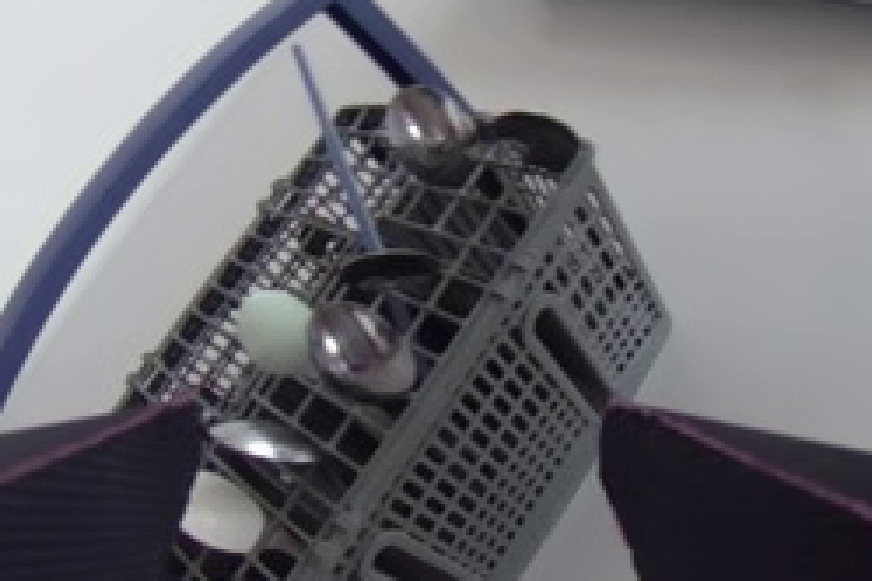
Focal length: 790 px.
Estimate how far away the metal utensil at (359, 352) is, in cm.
23.7
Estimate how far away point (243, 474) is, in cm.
26.5
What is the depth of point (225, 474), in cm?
26.4
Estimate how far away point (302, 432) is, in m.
0.259
